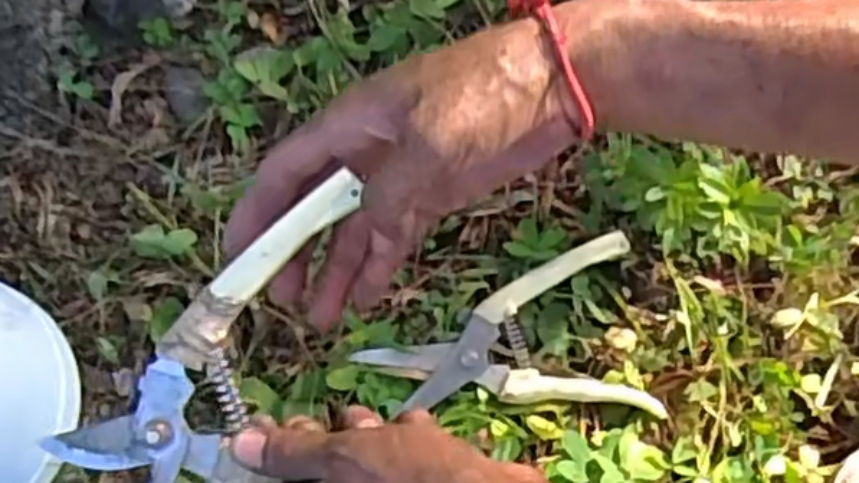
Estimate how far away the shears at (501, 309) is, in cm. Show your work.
Opposite edges: (352, 359), (668, 412)
Real size across the view ≈ 18.7 cm
Apparent size = √((668 - 352)² + (412 - 359)²) = 320 px
Focal length ≈ 940 px
Distance = focal length × real size / apparent size = 940 × 18.7 / 320 = 54.9 cm
